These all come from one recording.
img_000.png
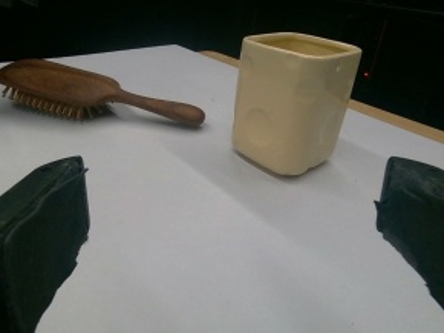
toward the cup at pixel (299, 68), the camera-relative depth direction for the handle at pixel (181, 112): closer
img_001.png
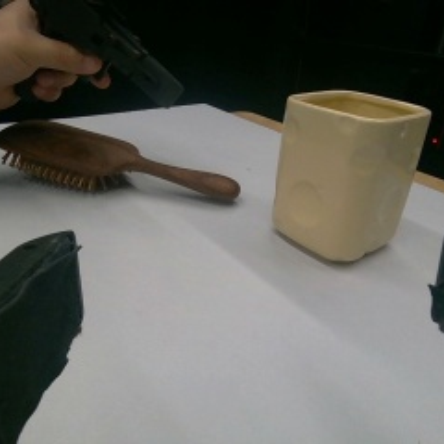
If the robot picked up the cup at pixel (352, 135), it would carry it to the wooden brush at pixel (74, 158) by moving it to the left in the frame.
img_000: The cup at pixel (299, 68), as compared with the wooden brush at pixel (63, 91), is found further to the right in the image.
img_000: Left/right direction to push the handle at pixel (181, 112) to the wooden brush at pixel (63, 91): left.
